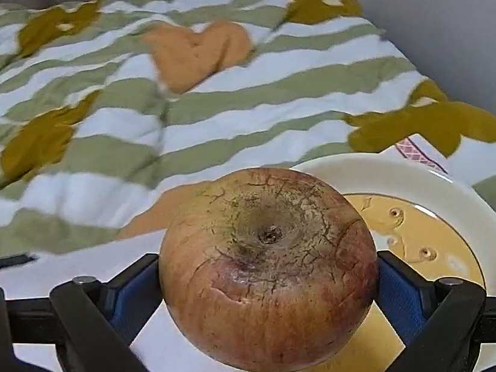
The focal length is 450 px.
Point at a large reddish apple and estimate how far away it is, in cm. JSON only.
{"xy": [268, 262], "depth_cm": 12.2}
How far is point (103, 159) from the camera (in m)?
0.601
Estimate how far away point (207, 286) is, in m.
0.119
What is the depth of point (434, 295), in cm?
10.8
